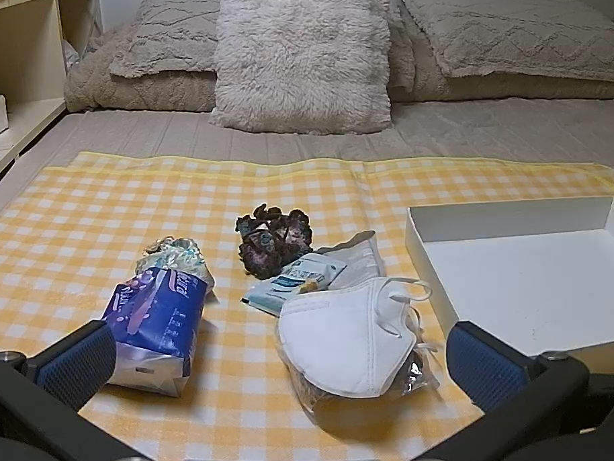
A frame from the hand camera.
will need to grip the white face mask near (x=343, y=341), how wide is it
About 12.0 centimeters
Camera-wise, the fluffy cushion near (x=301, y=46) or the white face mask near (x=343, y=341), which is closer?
The white face mask
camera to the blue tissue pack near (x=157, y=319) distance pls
About 38.2 centimeters
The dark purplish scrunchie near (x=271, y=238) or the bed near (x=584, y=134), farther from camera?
The bed
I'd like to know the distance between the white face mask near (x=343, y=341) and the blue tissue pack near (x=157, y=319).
About 14.7 centimeters
